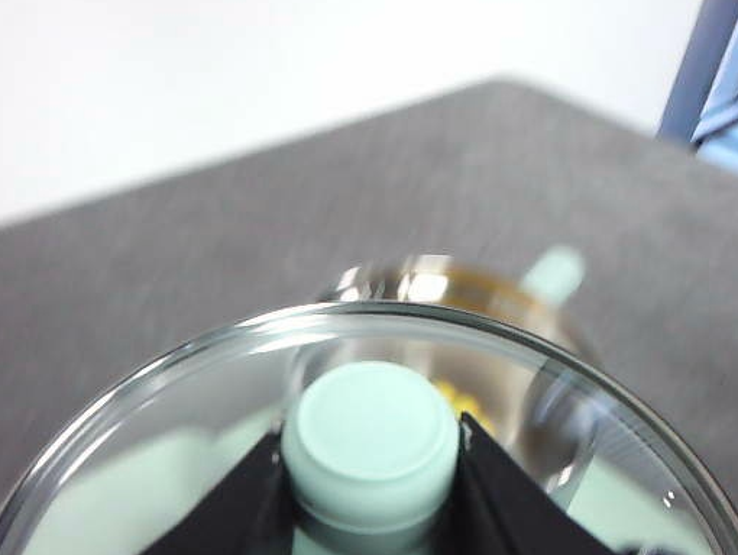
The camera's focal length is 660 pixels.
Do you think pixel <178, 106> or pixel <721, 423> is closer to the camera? pixel <721, 423>
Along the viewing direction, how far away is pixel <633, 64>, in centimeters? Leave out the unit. 129.0
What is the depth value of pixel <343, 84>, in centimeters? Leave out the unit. 82.5
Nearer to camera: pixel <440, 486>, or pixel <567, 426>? pixel <440, 486>
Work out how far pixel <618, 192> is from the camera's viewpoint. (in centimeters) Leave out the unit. 76.8
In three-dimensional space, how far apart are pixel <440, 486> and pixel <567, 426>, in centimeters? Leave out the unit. 8.4
